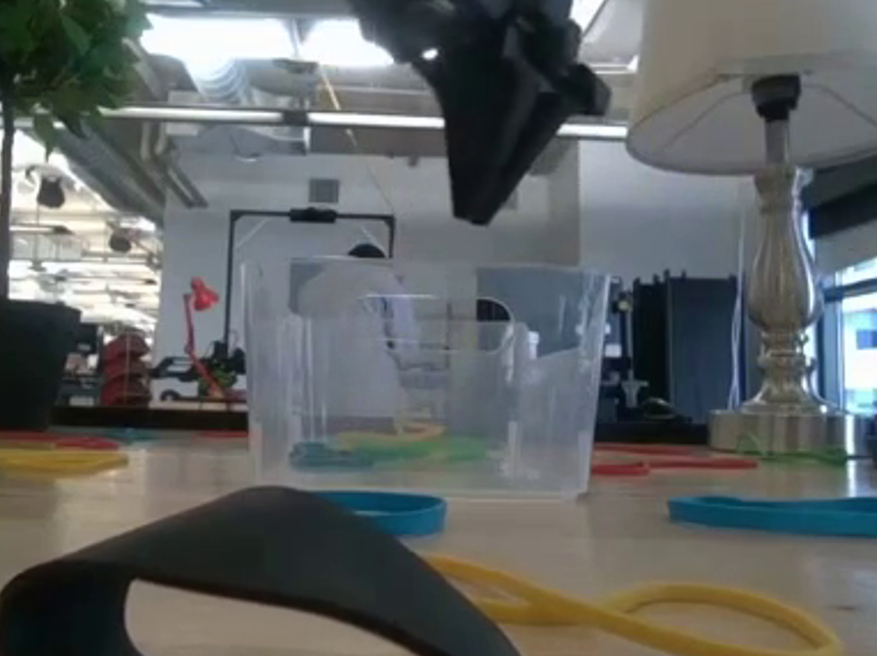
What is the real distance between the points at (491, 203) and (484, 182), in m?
0.024
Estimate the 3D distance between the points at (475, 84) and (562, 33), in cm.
4.9
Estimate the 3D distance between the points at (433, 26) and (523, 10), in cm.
6.6
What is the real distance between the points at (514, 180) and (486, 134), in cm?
3.8
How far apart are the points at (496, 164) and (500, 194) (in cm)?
2.5
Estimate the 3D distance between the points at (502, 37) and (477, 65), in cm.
1.5
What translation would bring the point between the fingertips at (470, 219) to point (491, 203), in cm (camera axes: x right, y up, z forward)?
1.1, 0.8, 0.1
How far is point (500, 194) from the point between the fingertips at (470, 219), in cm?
1.9
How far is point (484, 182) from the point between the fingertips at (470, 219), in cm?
2.6
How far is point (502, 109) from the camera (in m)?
0.341
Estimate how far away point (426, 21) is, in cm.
38.7
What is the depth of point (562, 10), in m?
0.348
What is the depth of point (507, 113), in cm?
34.0
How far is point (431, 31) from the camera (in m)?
0.398
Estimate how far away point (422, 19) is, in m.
0.384
